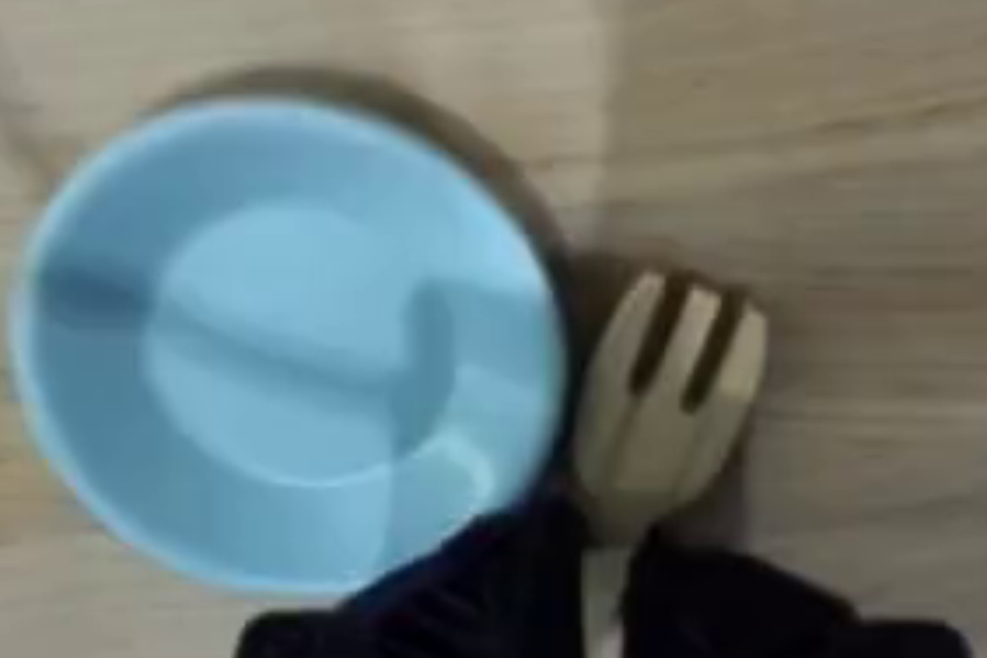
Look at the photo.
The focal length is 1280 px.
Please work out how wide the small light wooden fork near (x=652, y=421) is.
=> 2.6 cm.
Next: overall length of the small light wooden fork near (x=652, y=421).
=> 4.4 cm.
